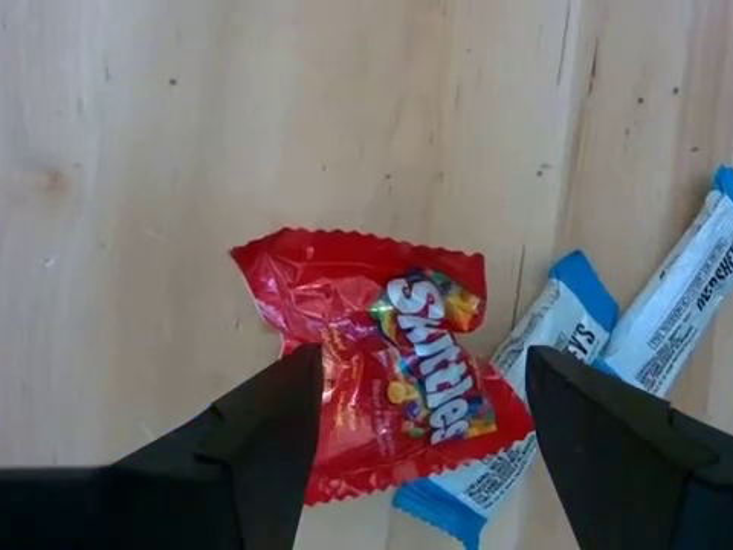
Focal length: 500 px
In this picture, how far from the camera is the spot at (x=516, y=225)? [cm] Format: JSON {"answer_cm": 15.4}
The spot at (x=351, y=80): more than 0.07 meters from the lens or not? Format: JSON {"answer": true}
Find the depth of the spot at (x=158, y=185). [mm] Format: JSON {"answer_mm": 127}
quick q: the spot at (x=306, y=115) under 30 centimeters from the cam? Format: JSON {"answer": true}
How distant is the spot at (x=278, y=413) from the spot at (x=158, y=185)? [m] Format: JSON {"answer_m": 0.080}
